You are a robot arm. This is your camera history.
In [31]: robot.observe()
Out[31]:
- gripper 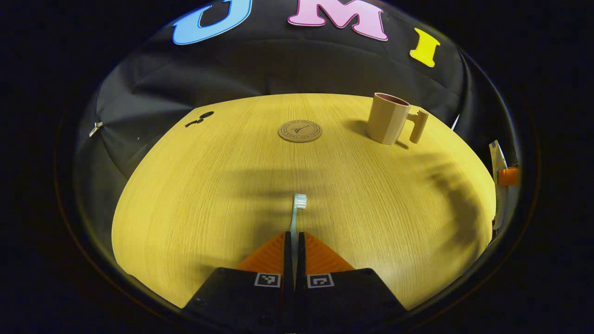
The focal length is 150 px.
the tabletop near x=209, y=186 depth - 0.20 m
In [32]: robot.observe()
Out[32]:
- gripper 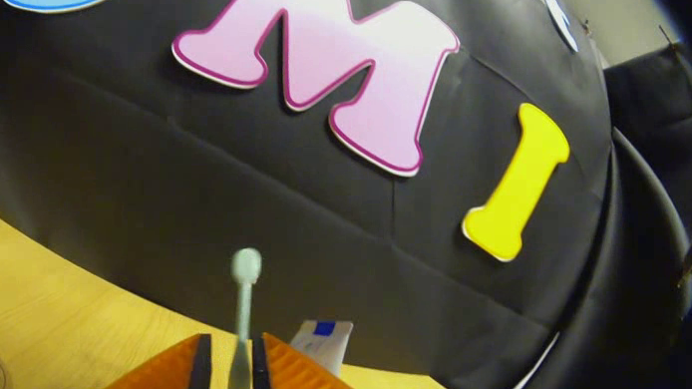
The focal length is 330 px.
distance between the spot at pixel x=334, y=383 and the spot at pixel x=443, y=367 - 0.64 m
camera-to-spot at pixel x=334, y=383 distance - 0.09 m
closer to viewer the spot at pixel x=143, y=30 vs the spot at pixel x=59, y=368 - The spot at pixel x=59, y=368
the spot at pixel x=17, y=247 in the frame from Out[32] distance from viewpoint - 0.24 m
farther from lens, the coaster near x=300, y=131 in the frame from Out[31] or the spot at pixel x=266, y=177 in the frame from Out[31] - The coaster near x=300, y=131 in the frame from Out[31]
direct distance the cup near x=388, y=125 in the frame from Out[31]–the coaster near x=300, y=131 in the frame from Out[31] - 0.18 m
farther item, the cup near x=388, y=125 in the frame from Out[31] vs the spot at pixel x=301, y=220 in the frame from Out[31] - The cup near x=388, y=125 in the frame from Out[31]
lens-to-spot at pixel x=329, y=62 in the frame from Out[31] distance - 0.36 m
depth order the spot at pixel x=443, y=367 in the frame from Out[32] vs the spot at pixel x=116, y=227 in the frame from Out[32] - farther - The spot at pixel x=443, y=367 in the frame from Out[32]
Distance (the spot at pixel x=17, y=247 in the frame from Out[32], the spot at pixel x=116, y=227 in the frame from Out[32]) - 0.15 m
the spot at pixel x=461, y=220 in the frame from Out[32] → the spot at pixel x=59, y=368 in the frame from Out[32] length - 0.55 m
